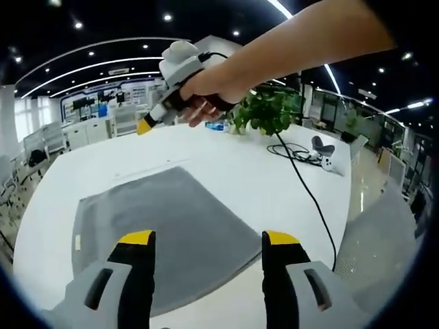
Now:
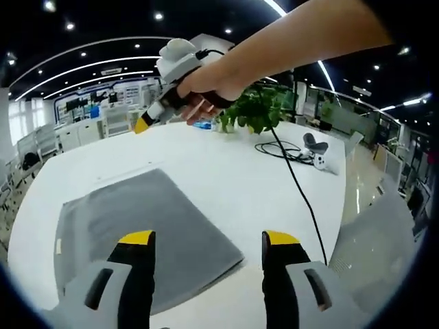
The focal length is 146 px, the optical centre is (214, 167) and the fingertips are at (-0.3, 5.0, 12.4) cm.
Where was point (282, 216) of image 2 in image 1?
[290, 216]
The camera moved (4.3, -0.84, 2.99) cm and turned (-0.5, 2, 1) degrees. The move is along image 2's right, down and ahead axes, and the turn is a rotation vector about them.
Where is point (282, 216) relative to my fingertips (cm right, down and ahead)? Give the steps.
Same point in image 1: (290, 216)
Lens distortion: too large to triangulate
Depth ≈ 29.5 cm
Right of the camera ≈ 15.5 cm
Down from the camera ≈ 11.3 cm
From the fingertips = (right, down, depth) − fingertips = (15.5, 11.3, 29.5) − (-0.3, 5.0, 12.4) = (15.8, 6.3, 17.1) cm
Between the fingers? no
